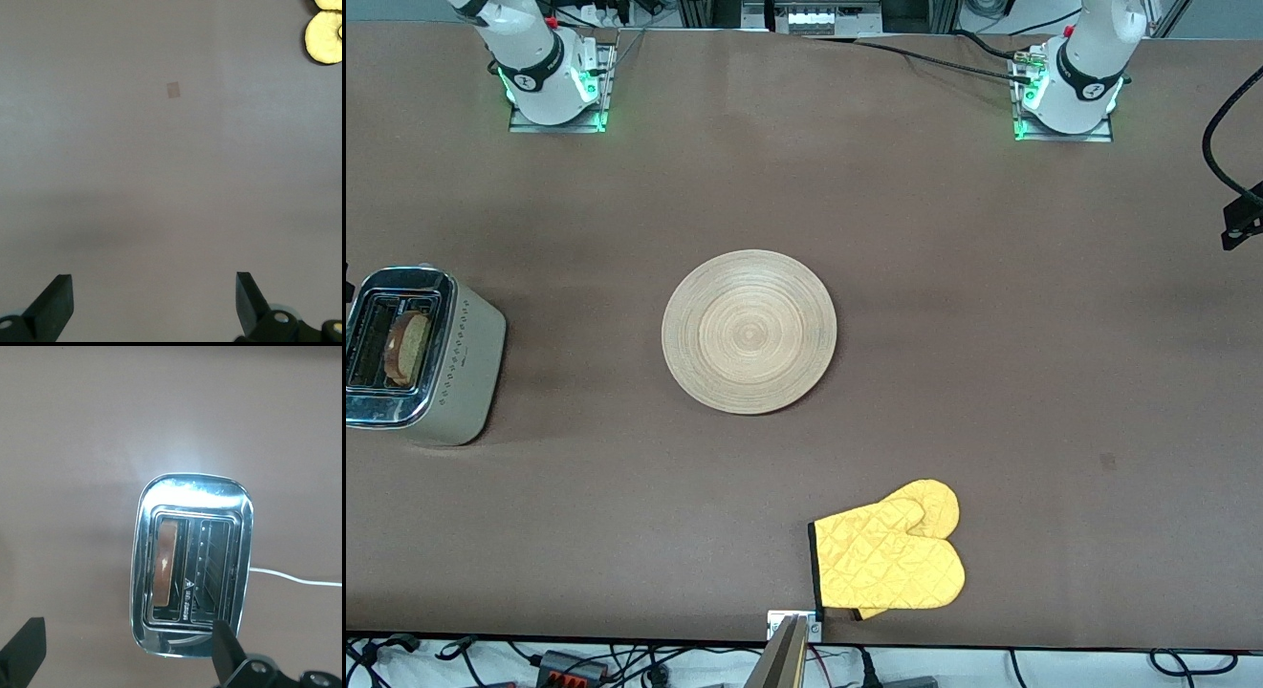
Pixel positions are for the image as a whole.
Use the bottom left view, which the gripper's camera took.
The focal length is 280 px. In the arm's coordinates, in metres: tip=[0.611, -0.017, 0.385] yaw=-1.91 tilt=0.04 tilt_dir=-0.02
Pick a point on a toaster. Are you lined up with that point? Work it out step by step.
Toaster: at (190, 565)
Spot straight below the gripper: (142, 556)
Gap right in the picture ~ 0.063 m
Gap up in the picture ~ -0.015 m
Picture right, in the arm's axes = (cos(yaw), sin(yaw)) = (cos(-1.91), sin(-1.91)) = (-0.333, -0.943)
Picture up, in the arm's axes = (-sin(yaw), cos(yaw)) = (0.943, -0.333)
Move = gap right * picture right + gap up * picture up = 0.063 * (-0.333, -0.943) + (-0.015) * (0.943, -0.333) = (-0.035, -0.054) m
Goal = tip + move = (0.611, -0.017) + (-0.035, -0.054) = (0.576, -0.071) m
Distance to move = sqrt((-0.035)**2 + (-0.054)**2) = 0.064 m
Lined up (within 0.02 m)? 0.064 >= 0.02, so no
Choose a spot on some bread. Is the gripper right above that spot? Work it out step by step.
Bread: at (167, 558)
Spot straight below the gripper: (142, 556)
Gap right in the picture ~ 0.032 m
Gap up in the picture ~ -0.004 m
Picture right, in the arm's axes = (cos(yaw), sin(yaw)) = (cos(-1.91), sin(-1.91)) = (-0.333, -0.943)
Picture up, in the arm's axes = (-sin(yaw), cos(yaw)) = (0.943, -0.333)
Move = gap right * picture right + gap up * picture up = 0.032 * (-0.333, -0.943) + (-0.004) * (0.943, -0.333) = (-0.014, -0.029) m
Goal = tip + move = (0.611, -0.017) + (-0.014, -0.029) = (0.597, -0.046) m
Distance to move = sqrt((-0.014)**2 + (-0.029)**2) = 0.032 m
Lined up (within 0.02 m)? 0.032 >= 0.02, so no
